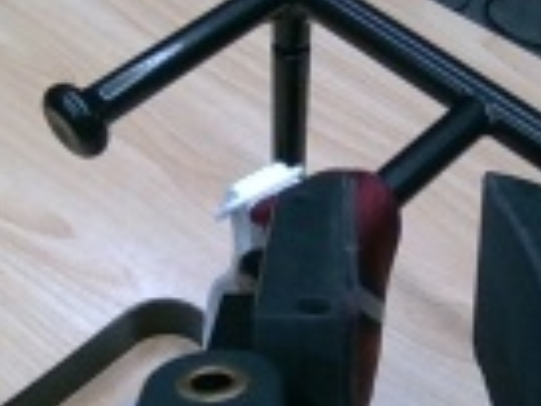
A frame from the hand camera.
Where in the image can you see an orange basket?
Not in this picture.

